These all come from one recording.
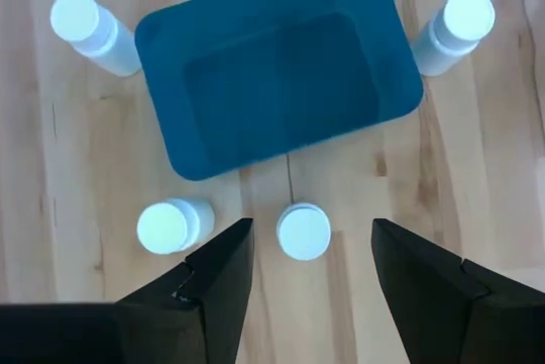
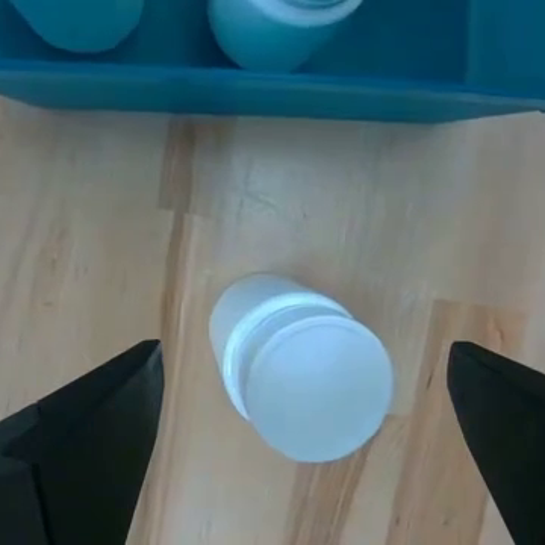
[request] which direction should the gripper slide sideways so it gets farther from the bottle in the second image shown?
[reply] right
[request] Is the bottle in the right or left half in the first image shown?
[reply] right
